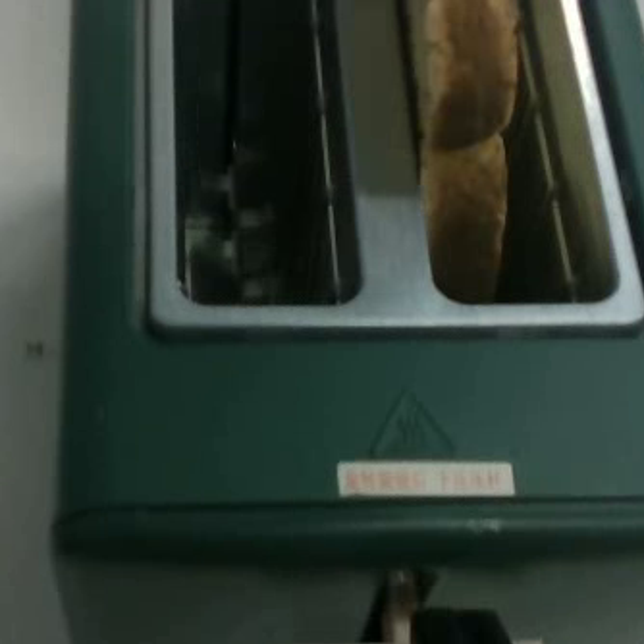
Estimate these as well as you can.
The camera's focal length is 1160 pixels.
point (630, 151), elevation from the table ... 16.0 cm.
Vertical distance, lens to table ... 33.4 cm.
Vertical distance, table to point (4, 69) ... 0.0 cm.
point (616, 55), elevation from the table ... 16.0 cm.
